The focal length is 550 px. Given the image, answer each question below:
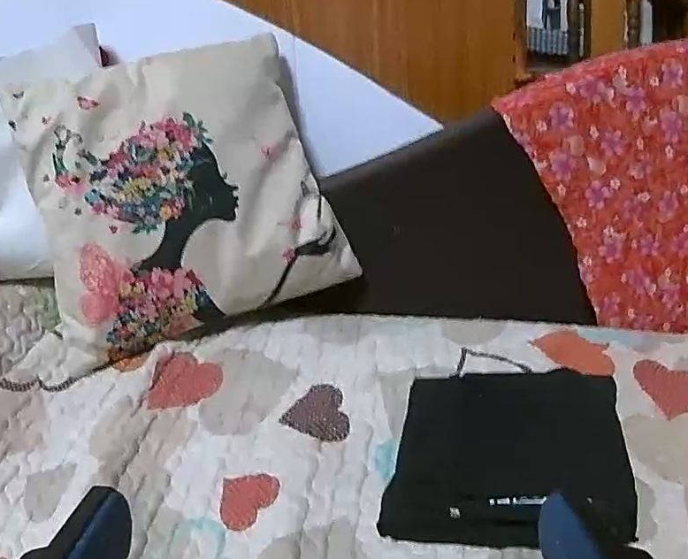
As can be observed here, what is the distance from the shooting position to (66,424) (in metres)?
0.513

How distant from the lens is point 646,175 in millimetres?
596

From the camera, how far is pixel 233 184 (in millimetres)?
627

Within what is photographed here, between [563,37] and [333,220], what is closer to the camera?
[333,220]

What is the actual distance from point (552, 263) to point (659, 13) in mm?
1920

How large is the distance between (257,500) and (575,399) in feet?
0.980

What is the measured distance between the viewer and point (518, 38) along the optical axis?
27.13 inches

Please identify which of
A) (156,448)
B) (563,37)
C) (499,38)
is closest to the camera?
(156,448)

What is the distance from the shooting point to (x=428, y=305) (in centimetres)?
72.3

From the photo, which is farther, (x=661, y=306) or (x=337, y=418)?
(x=661, y=306)

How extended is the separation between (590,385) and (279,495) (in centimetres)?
30.5

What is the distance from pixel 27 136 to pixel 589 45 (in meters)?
0.777

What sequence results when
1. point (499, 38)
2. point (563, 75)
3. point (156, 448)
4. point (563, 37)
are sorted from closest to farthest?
point (156, 448), point (563, 75), point (499, 38), point (563, 37)

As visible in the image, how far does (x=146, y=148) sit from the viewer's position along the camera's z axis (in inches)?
23.22

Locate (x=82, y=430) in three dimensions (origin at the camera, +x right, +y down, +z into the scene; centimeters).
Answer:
(-27.3, 15.2, 50.5)

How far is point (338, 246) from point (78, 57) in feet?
1.469

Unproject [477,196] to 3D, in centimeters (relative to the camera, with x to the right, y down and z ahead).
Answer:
(16.5, -10.4, 65.9)

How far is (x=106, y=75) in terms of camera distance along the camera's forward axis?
60.1 centimetres

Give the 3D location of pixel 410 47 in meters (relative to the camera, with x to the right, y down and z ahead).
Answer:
(0.095, -0.333, 0.724)

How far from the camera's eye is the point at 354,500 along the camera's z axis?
0.443m

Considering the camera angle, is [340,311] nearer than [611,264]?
No

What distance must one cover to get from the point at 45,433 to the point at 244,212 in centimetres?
33.7

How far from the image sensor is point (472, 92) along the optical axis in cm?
73.6
